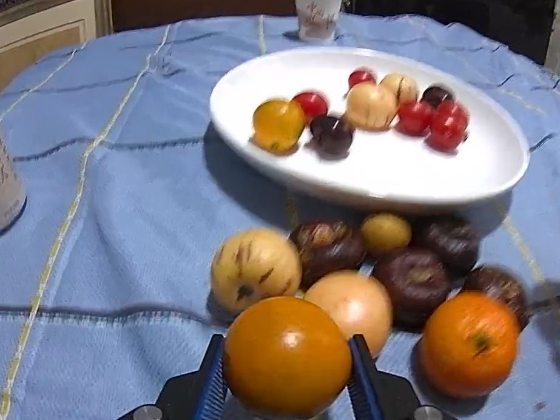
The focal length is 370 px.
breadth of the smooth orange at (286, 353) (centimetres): 3.6
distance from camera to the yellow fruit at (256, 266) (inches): 6.3
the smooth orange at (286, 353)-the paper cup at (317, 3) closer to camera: smooth orange
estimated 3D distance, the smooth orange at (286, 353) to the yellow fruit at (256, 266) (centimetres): 6.9
